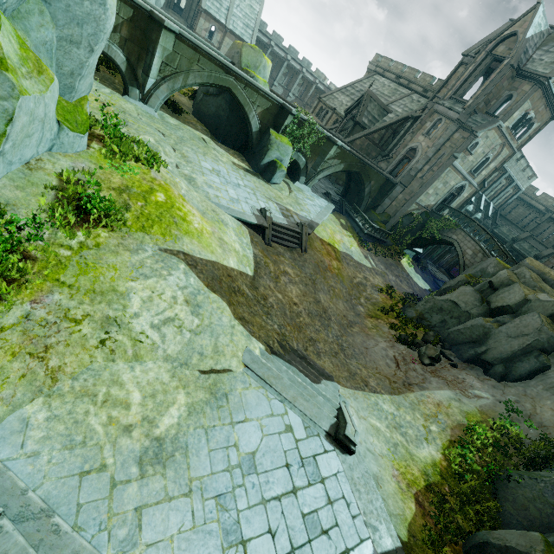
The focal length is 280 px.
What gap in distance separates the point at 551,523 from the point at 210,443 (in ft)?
35.5

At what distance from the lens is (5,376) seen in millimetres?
4984

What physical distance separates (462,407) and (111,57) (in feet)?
85.6

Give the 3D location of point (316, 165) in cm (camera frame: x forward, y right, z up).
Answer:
(2519, 358, 1011)

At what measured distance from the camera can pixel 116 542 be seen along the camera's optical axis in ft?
14.7

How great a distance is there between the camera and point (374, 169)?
2778 cm

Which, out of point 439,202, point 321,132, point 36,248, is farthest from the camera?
point 439,202

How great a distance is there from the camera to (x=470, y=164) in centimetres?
2850

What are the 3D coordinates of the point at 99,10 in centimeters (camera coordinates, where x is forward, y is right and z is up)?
(779, -500, 748)

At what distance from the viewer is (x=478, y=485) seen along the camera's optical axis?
9844mm

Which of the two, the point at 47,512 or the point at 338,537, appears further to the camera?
the point at 338,537

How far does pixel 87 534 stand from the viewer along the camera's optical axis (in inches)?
172

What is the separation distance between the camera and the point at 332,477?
289 inches

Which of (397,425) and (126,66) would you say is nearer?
(397,425)

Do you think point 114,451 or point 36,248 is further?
point 36,248

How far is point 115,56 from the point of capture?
16.0m

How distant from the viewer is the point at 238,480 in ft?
19.9

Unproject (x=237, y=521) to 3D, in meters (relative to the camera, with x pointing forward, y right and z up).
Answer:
(5.55, -0.79, -4.90)

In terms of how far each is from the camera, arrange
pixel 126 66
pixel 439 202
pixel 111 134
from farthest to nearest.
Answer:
pixel 439 202 → pixel 126 66 → pixel 111 134

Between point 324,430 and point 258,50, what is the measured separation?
2513 centimetres

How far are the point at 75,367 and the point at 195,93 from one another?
1177 inches

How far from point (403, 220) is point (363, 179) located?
6.80m

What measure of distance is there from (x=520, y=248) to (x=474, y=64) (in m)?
24.9
